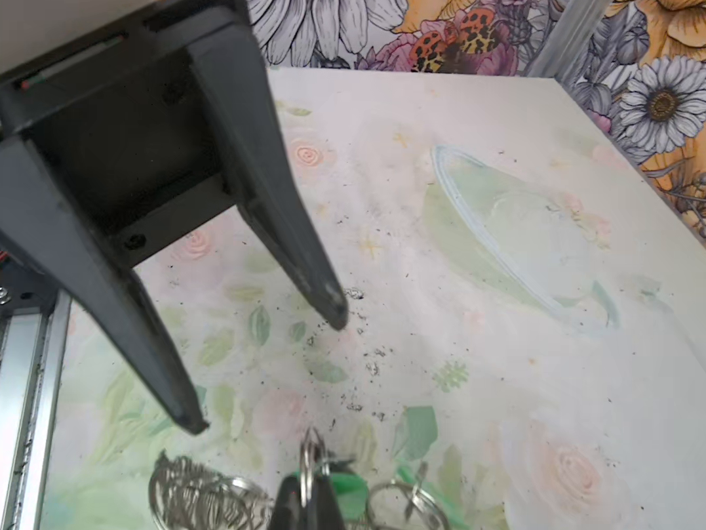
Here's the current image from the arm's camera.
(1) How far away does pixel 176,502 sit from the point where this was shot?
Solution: 28.5 cm
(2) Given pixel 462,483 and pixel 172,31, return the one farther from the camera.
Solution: pixel 462,483
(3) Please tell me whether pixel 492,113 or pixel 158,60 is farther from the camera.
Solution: pixel 492,113
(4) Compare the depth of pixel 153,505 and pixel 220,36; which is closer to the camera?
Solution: pixel 220,36
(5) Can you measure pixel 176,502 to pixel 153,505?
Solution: 1.4 cm
